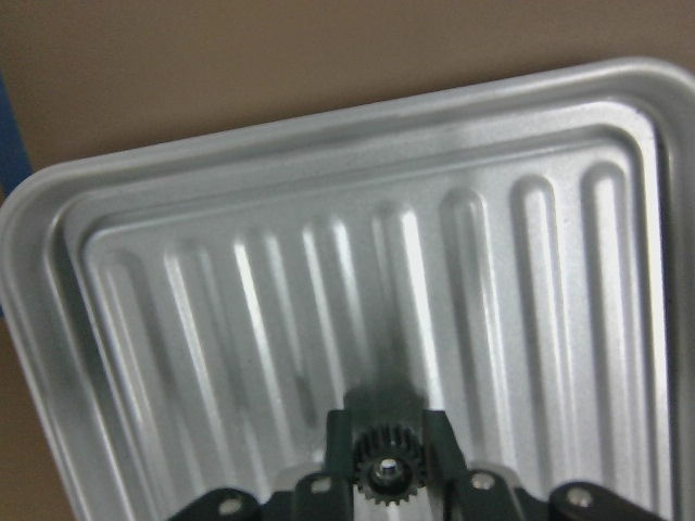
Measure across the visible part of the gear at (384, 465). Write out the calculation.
Real size ~ 1.7 cm
Opposite edges: (355, 465), (424, 465)
Apparent size = 424 - 355 = 69 px
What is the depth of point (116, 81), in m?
0.139
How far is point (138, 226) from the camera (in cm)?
14.6
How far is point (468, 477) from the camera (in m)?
0.111
